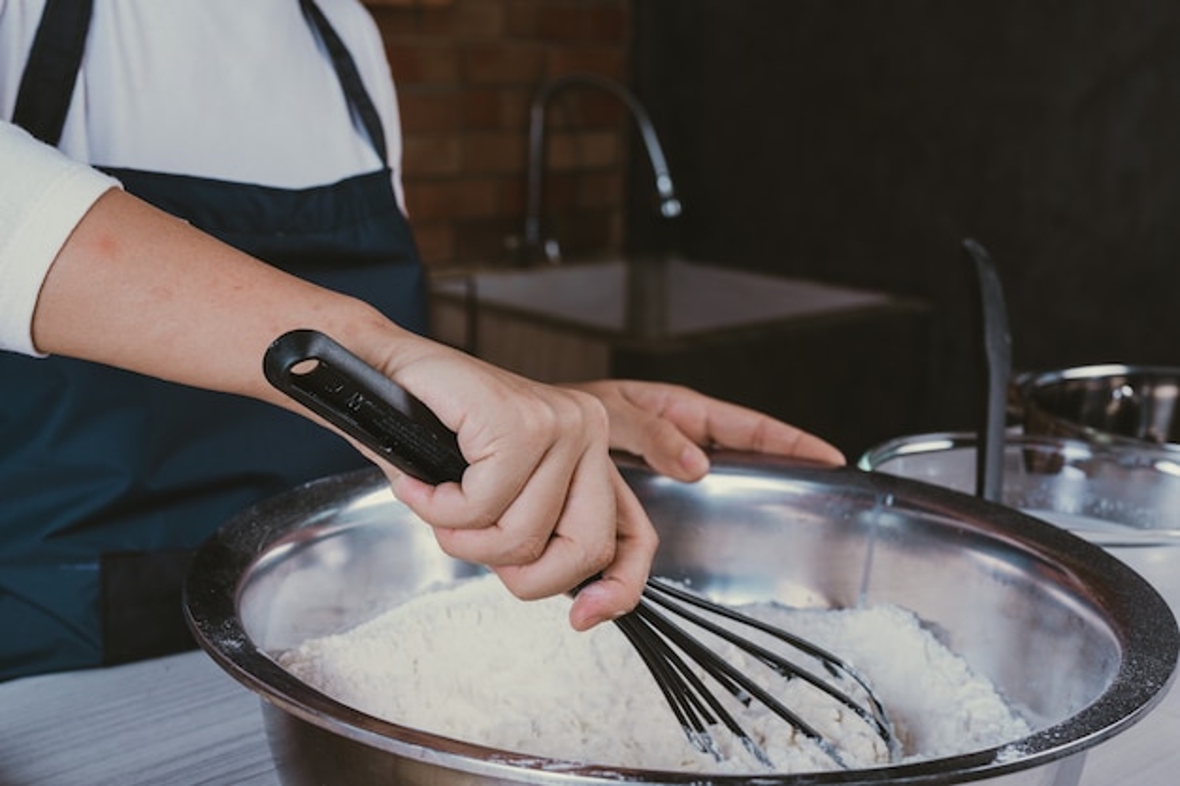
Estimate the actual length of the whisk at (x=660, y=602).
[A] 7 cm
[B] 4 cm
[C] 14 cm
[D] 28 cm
D
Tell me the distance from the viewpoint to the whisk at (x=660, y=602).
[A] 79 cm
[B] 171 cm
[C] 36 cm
A
